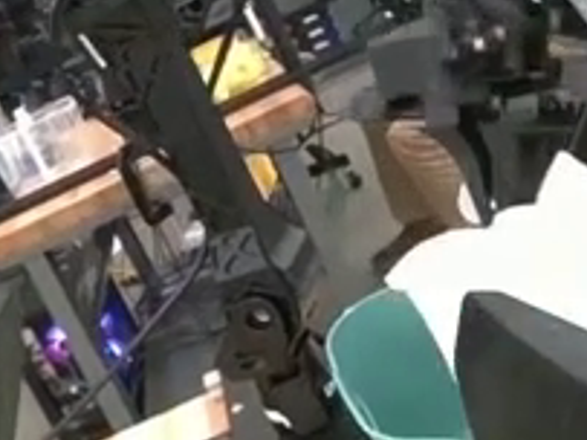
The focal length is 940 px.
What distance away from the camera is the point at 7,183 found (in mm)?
2161

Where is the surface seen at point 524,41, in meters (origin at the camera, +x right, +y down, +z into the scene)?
(0.120, -0.094, 0.509)

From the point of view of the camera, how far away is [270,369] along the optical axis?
67.8 centimetres

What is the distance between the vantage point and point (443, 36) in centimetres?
48.2

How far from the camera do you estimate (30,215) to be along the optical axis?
1900mm

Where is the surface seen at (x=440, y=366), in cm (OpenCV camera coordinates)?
(9.4, 9.6, 64.4)

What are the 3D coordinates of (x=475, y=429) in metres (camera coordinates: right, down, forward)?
(0.019, 0.023, 0.107)

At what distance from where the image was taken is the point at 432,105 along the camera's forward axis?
525 mm

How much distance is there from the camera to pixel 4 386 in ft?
0.310

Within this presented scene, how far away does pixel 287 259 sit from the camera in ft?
2.149

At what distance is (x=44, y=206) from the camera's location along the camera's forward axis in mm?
1924

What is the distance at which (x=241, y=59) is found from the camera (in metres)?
2.037
